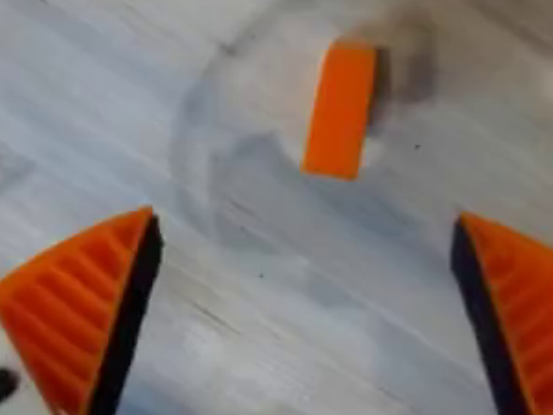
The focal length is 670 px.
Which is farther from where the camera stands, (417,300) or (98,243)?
(417,300)

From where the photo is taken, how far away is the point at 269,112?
318 millimetres

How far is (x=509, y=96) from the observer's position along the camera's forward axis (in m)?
0.30

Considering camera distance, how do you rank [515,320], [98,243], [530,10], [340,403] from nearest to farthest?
[515,320], [98,243], [530,10], [340,403]

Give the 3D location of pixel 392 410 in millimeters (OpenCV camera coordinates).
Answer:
(62, 109, 357)

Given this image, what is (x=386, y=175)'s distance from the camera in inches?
12.54

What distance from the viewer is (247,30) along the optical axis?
0.31 m

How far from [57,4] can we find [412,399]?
264 mm

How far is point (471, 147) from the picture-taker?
30.9 cm

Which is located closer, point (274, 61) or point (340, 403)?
point (274, 61)

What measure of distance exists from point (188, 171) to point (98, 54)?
6.9cm

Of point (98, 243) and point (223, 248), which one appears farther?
point (223, 248)

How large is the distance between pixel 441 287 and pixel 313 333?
70mm

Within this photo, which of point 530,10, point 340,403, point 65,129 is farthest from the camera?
point 340,403

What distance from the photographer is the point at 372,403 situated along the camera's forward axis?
0.36 meters

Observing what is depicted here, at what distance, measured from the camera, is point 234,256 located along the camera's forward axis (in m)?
0.34

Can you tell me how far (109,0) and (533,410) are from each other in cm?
25.7

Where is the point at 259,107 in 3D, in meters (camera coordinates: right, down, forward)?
(-0.008, -0.047, 0.318)

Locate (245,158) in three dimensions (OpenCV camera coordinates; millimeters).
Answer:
(-15, -23, 326)

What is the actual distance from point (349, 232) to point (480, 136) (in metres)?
0.08

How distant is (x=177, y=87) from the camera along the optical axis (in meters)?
0.32

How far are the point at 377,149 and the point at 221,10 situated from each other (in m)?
0.10

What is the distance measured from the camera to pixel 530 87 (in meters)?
0.30
